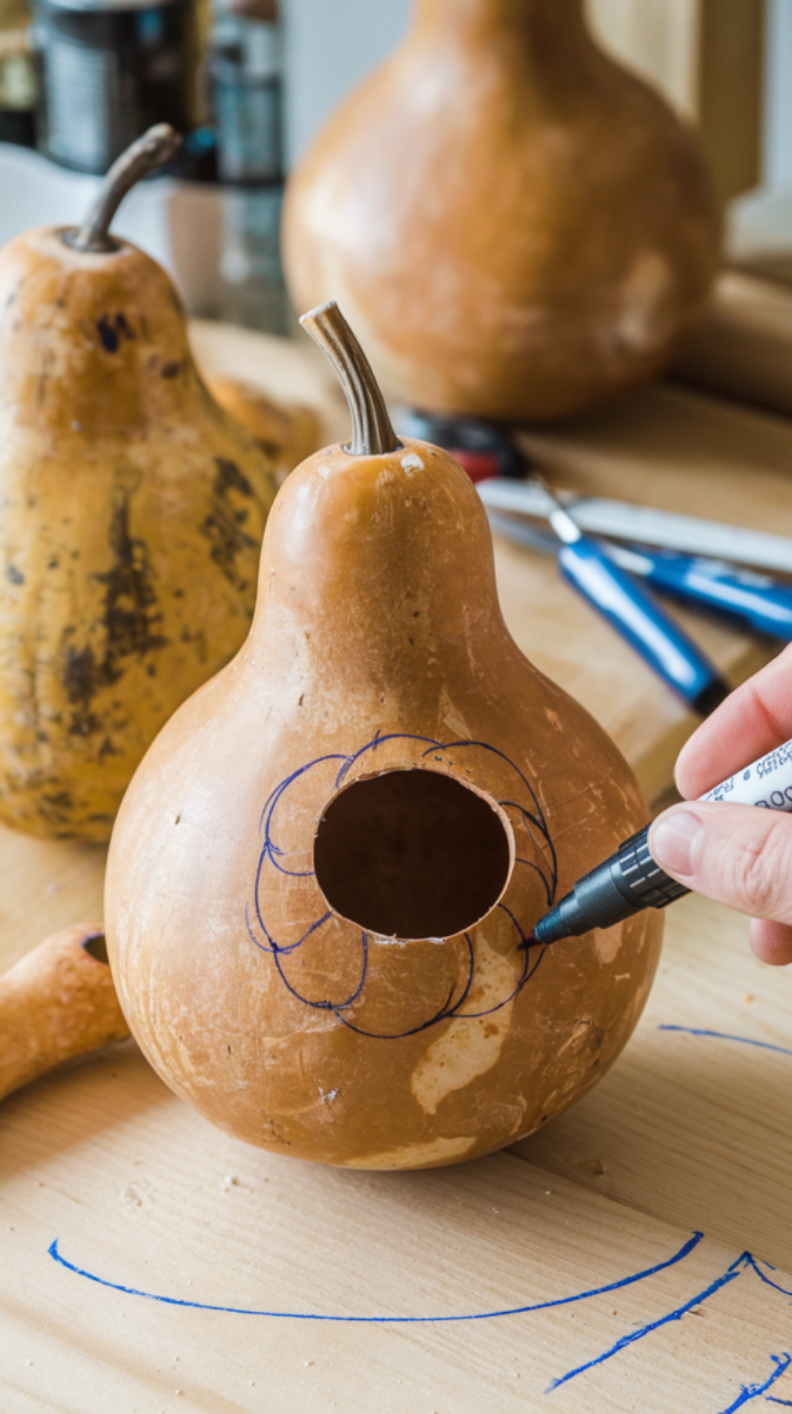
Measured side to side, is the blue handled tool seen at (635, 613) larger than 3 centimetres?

no

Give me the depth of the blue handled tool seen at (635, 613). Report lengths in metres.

0.715 metres

